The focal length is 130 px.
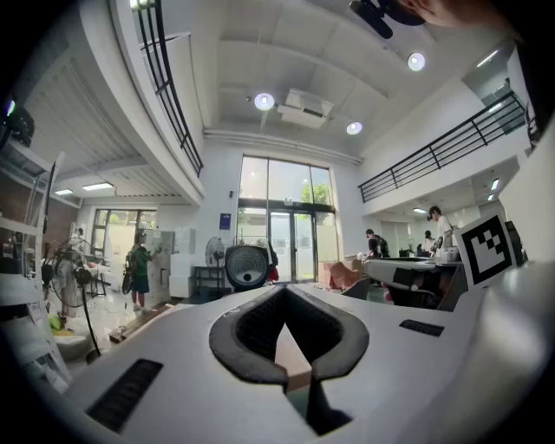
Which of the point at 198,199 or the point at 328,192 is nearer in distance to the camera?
the point at 198,199

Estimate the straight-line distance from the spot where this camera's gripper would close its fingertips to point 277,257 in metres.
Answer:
3.921

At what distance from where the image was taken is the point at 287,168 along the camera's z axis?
4642mm

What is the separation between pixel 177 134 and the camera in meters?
1.919

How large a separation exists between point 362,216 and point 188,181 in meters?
5.728

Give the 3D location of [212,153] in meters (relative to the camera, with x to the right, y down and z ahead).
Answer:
(-2.269, -2.196, 3.687)

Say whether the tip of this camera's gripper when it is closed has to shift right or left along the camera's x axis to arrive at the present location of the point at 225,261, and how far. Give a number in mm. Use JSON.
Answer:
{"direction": "left", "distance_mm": 334}

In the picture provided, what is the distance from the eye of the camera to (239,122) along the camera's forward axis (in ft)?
13.192

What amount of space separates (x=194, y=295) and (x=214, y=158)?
3.950m

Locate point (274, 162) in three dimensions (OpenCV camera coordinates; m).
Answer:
(-0.285, -2.157, 4.547)

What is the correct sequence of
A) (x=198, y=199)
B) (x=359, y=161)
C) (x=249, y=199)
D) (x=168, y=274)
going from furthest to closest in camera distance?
(x=359, y=161) > (x=249, y=199) > (x=198, y=199) > (x=168, y=274)

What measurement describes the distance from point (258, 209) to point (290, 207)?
3.455ft

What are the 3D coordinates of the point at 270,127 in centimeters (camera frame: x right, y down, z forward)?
(-41.8, -350.6, 424.6)

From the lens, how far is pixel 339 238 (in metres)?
4.430

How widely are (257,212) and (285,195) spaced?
1.129 m

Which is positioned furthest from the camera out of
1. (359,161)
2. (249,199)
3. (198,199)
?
(359,161)

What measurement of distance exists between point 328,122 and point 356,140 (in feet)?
5.402

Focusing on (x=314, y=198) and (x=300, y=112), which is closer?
(x=300, y=112)

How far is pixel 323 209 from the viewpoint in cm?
464.6

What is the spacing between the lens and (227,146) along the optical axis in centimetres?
389.9

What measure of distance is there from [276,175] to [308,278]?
3626 millimetres

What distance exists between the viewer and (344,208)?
459.9 centimetres

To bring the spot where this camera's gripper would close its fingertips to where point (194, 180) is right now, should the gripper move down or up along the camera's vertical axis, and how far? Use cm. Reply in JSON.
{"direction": "up", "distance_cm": 97.6}

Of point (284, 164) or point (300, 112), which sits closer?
point (300, 112)

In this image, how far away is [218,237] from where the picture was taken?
329.1 centimetres

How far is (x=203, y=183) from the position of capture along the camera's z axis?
345.1 centimetres

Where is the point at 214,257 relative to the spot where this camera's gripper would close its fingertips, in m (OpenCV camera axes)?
(-1.459, 0.726, 2.482)
